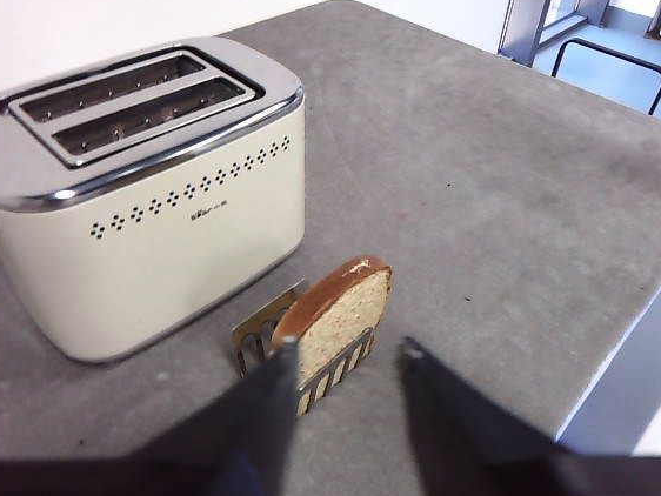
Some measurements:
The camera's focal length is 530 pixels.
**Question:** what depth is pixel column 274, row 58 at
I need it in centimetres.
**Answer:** 87.9 centimetres

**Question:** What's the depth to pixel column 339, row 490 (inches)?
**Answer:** 15.0 inches

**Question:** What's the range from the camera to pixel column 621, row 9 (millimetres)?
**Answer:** 3226 millimetres

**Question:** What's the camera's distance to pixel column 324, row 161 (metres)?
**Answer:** 0.673 metres

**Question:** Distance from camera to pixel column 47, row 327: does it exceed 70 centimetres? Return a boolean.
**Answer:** false

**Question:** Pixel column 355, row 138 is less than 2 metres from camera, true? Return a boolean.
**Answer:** true

